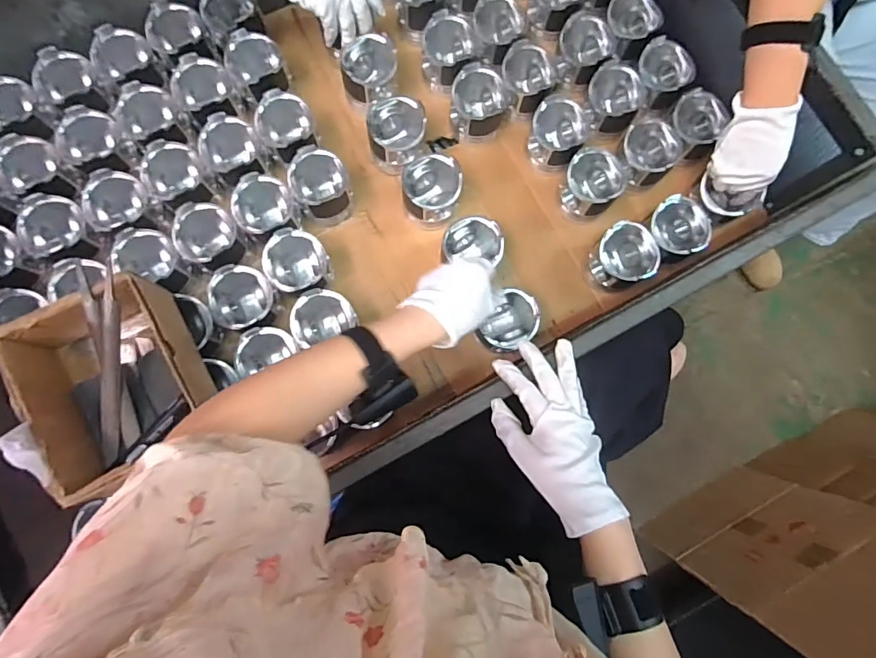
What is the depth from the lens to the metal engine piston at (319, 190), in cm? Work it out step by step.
Opposite edges: (319, 147), (319, 224)
Real span across the line of sight ≈ 11.3 cm
Span in the image = 224 - 147 = 77 px
Focal length ≈ 460 px
Depth = focal length · real span / span in the image = 460 · 11.3 / 77 = 67.5 cm
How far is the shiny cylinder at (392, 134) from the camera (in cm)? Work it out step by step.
Opposite edges: (396, 95), (396, 174)
Real span across the line of sight ≈ 12.0 cm
Span in the image = 174 - 95 = 79 px
Depth = focal length · real span / span in the image = 460 · 12.0 / 79 = 69.9 cm
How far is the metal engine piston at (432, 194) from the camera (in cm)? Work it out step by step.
Opposite edges: (432, 153), (432, 226)
Real span across the line of sight ≈ 10.8 cm
Span in the image = 226 - 153 = 73 px
Depth = focal length · real span / span in the image = 460 · 10.8 / 73 = 68.1 cm
